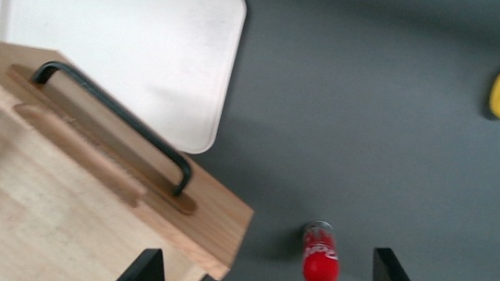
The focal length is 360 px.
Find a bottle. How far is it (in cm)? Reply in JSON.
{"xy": [321, 260], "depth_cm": 49.2}
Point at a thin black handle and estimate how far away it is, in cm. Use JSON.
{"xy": [47, 68], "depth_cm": 31.0}
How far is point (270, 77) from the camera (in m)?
0.567
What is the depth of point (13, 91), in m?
0.277
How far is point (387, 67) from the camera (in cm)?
55.8
